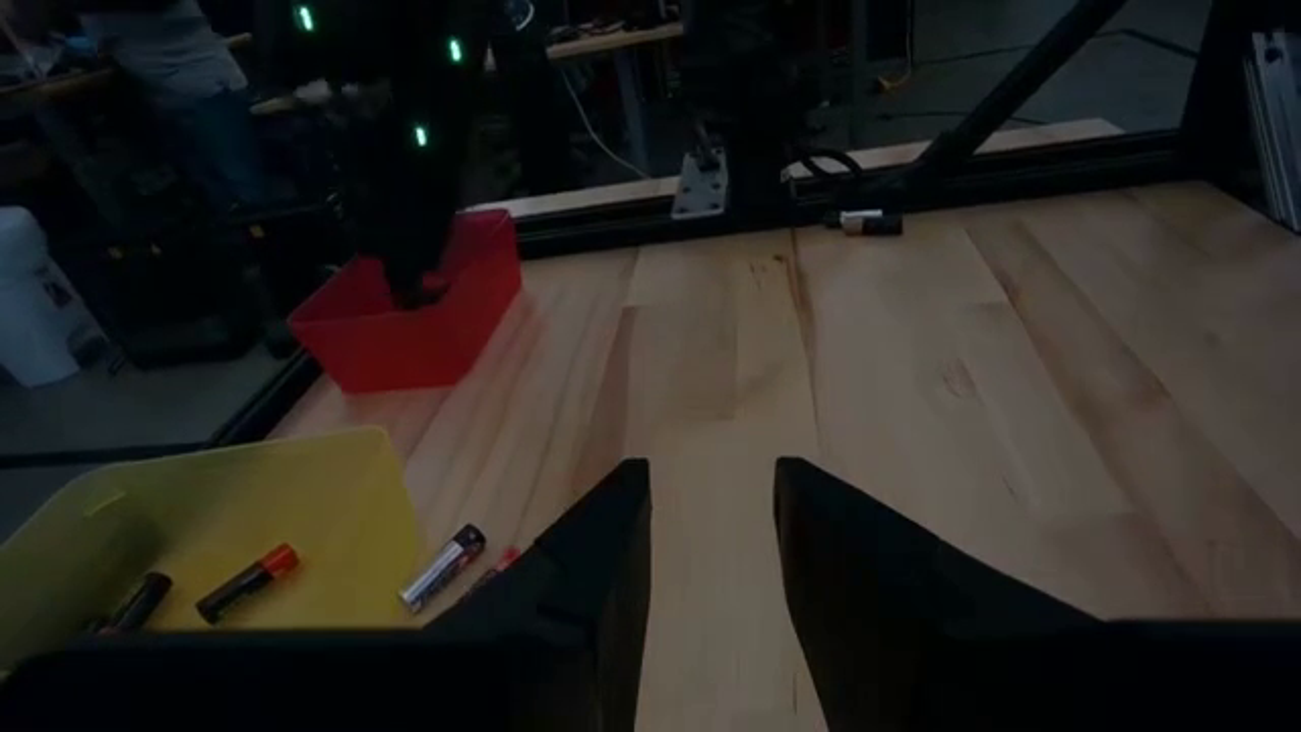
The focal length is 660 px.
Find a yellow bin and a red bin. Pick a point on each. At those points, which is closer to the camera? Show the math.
Yellow bin: pixel (183, 517), depth ≈ 36.8 cm
Red bin: pixel (381, 346), depth ≈ 47.7 cm
Compare the depths: 36.8 < 47.7
Closer to the camera: yellow bin
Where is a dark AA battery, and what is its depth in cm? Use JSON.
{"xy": [277, 562], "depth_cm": 34.8}
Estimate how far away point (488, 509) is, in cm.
37.1
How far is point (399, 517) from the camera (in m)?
0.340
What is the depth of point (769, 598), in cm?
29.1
